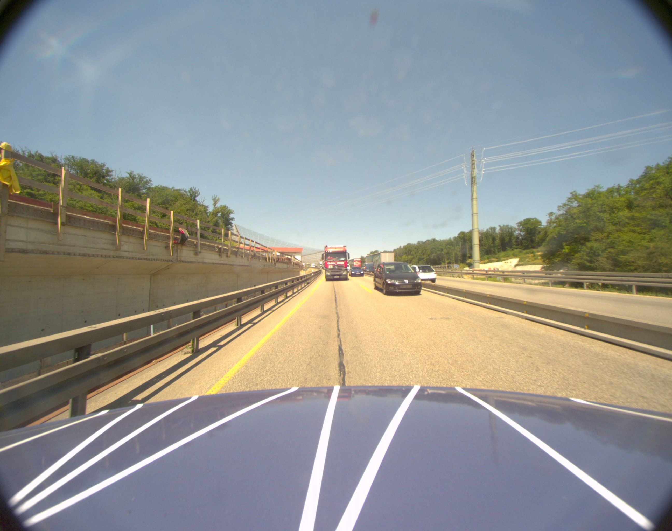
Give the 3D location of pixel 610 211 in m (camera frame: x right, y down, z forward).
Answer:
(53.14, -10.96, 45.87)

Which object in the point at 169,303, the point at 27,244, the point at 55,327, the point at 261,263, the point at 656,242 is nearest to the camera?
the point at 27,244

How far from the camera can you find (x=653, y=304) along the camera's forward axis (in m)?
8.28

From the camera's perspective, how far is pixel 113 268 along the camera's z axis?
7.99 meters

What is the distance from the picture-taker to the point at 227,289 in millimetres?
18530

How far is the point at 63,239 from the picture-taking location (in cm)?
631

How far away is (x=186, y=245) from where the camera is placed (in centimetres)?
1156

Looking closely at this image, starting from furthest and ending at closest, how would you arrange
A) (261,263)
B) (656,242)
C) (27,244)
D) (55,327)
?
(656,242) > (261,263) > (55,327) > (27,244)

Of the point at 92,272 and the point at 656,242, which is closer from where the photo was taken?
the point at 92,272

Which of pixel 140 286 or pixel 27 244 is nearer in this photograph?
pixel 27 244

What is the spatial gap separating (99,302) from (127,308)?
3.86ft

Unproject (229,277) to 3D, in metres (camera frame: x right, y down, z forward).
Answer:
(-8.57, 0.74, 18.71)

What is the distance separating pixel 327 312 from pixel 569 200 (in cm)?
7518

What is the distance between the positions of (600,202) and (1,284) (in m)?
77.6

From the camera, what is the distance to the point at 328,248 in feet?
85.3

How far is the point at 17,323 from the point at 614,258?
211 feet

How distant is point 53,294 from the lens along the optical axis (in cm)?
696

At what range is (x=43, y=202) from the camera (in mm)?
49592

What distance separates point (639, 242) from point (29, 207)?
2470 inches

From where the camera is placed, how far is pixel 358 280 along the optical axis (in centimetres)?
2579

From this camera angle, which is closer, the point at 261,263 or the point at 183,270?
the point at 183,270

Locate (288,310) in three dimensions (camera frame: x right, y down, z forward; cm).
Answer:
(-194, 169, 933)

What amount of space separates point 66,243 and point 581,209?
79.0 m
